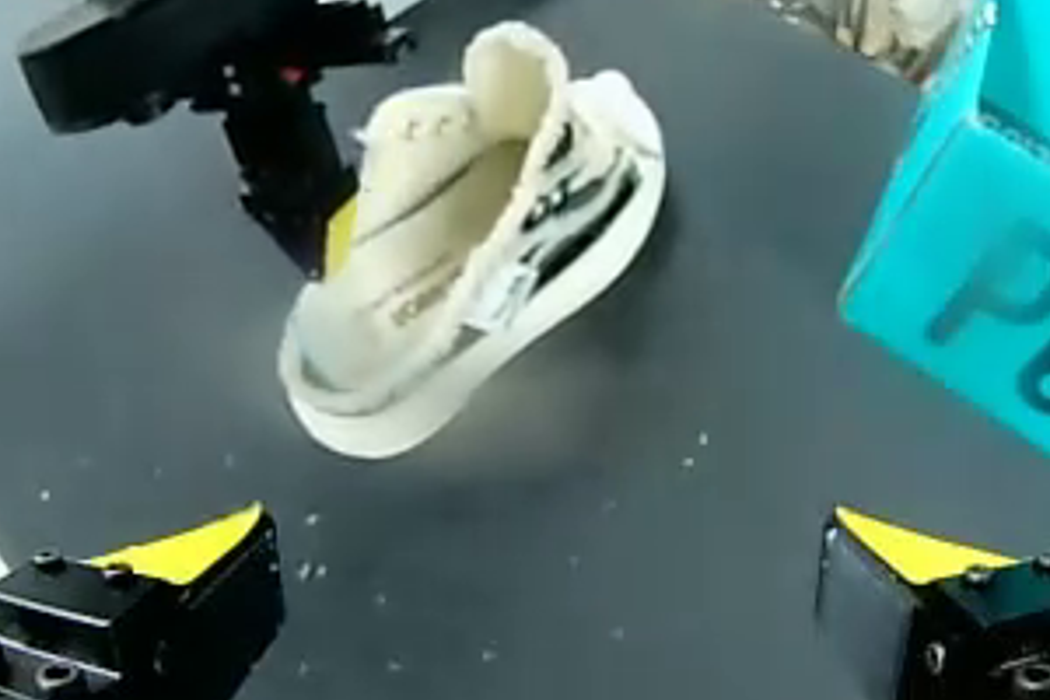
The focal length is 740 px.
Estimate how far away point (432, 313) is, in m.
0.344
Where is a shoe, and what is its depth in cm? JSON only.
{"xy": [526, 243], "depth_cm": 32.4}
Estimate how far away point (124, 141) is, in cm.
42.7
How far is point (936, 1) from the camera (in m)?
1.645
